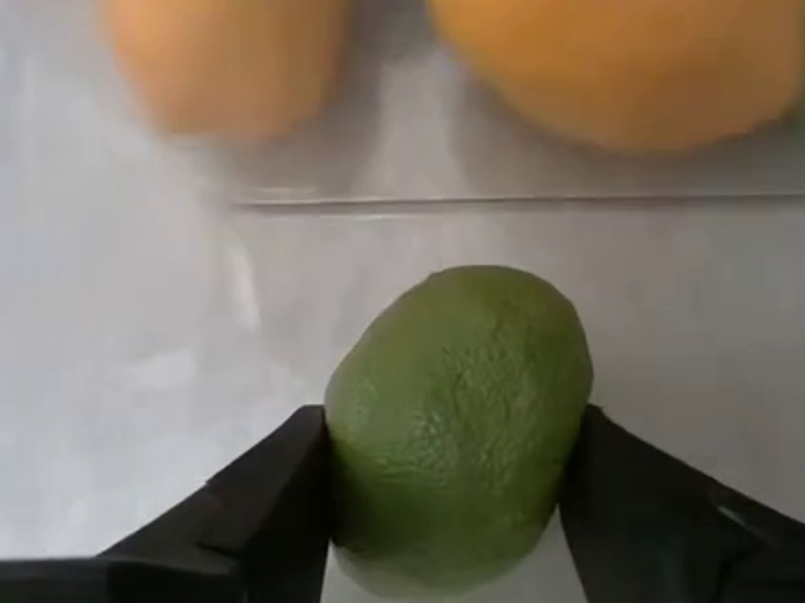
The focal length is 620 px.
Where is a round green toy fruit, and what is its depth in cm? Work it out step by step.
Location: (464, 374)
Endpoints: (459, 268), (459, 590)
Apparent size = 590 - 268 = 322 px
Physical size: about 4.9 cm
Depth = focal length * physical size / apparent size = 620 * 4.9 / 322 = 9.4 cm
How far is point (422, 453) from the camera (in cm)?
8.6
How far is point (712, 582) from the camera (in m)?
0.060
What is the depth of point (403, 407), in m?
0.089
